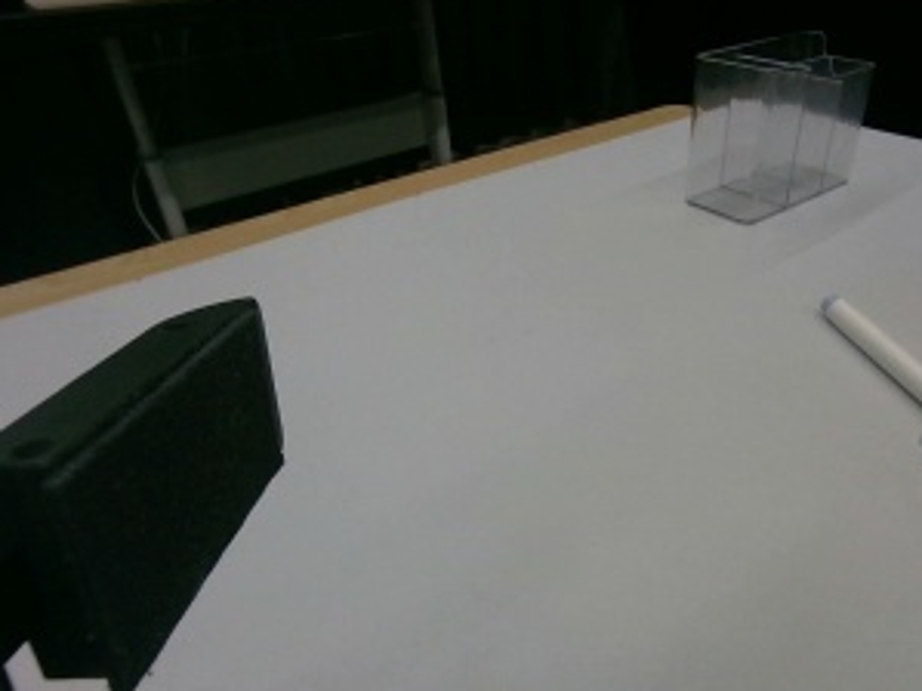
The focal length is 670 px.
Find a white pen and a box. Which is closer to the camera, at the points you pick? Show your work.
White pen: at (886, 353), depth ~ 30.8 cm
Box: at (781, 97), depth ~ 41.8 cm
Comparison: 30.8 < 41.8
Closer: white pen
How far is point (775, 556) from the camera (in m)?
0.227
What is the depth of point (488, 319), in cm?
36.8
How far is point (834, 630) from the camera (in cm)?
20.3
